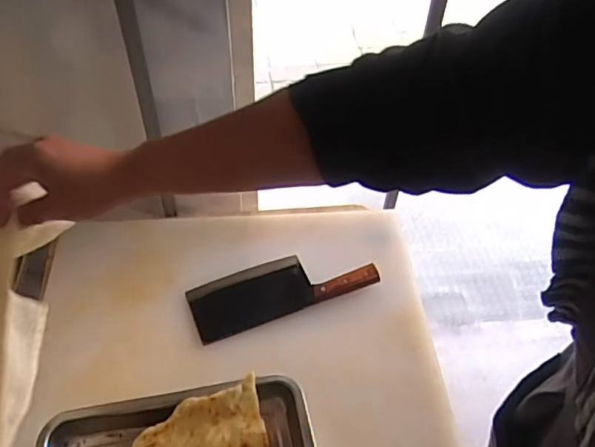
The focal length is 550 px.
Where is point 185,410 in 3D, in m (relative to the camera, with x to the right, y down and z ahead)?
(-0.147, 0.244, 0.718)

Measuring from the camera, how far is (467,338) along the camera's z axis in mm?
1774

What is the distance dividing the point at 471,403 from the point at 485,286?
0.447 metres

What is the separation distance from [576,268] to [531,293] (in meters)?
1.870

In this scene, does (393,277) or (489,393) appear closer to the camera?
(393,277)

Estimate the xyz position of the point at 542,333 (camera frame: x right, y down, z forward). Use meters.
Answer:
(0.811, 0.365, 1.820)

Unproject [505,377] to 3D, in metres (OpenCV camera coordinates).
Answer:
(0.665, 0.492, 1.757)

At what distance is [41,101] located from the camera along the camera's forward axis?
839mm

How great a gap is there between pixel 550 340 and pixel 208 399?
1458 mm

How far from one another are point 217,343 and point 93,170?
40.3 centimetres

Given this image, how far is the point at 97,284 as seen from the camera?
2.798 ft

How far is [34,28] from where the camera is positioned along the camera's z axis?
73.3 cm

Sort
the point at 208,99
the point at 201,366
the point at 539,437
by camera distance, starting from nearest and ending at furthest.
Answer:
the point at 539,437
the point at 201,366
the point at 208,99

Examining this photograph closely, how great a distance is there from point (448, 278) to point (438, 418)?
1.190 metres

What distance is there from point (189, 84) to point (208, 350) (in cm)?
69.9

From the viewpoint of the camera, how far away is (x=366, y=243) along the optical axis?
94.3 cm

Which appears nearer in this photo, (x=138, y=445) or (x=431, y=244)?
(x=138, y=445)

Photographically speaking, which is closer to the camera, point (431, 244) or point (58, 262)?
point (58, 262)

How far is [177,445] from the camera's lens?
71.0 cm

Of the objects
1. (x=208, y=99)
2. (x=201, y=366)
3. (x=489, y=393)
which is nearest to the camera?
(x=201, y=366)

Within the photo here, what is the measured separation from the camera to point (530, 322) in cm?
184.3

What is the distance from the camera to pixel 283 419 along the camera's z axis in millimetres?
752

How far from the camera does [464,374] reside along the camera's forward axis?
1.714 meters
